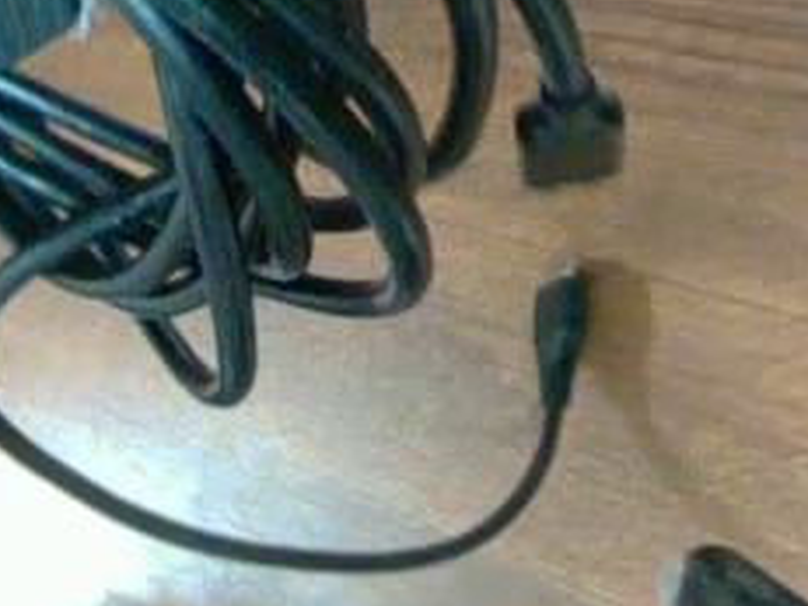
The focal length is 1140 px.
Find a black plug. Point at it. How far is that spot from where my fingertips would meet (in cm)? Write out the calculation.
Where the fingertips would meet: at (302, 597), depth ≈ 9.5 cm
Black plug: at (561, 306), depth ≈ 39.1 cm
Forward = object depth - fingertip depth = 39.1 - 9.5 = 29.6 cm
Right of the fingertips ≈ 8.8 cm
Down from the fingertips ≈ 0.9 cm
Distance = √(forward² + right² + down²) = √(29.6² + 8.8² + 0.9²) = 30.9 cm
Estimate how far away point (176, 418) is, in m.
0.489
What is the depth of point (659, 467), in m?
0.355
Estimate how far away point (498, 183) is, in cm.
42.8
